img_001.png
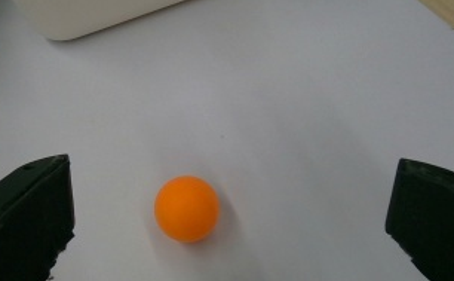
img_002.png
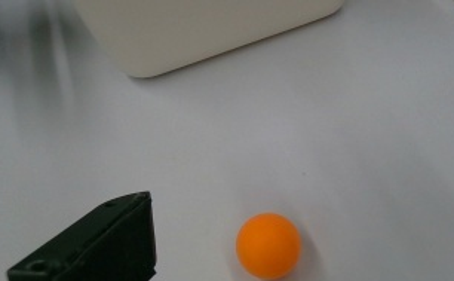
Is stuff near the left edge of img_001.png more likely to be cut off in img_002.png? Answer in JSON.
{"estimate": "no"}

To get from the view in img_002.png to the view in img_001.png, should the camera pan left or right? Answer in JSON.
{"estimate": "right"}

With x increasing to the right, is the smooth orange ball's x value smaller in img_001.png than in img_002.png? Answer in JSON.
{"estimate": "yes"}

